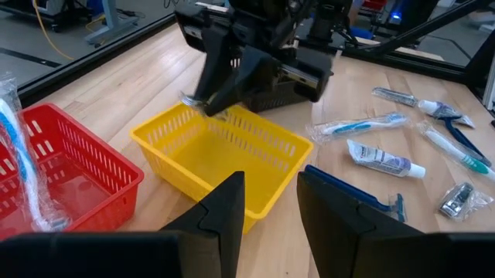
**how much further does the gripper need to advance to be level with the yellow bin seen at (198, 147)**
approx. 191mm

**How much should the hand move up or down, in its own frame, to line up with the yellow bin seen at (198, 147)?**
down: 58mm

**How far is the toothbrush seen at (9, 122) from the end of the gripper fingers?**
approx. 237mm

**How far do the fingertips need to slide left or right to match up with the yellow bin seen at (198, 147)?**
left: 74mm

